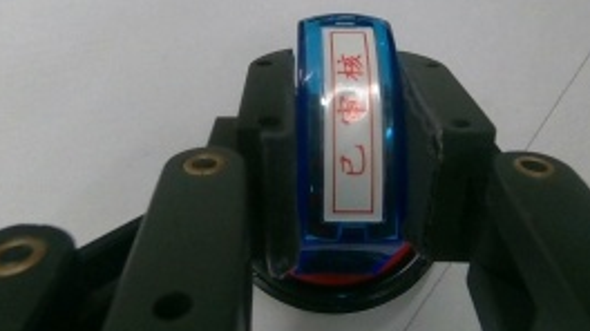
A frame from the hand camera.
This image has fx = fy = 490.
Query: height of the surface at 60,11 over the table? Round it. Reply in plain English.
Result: Measured up from the table, the surface at 60,11 is at 0in.
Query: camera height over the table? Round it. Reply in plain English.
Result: The lens's height over the table is 6in.
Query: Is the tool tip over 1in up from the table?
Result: Yes
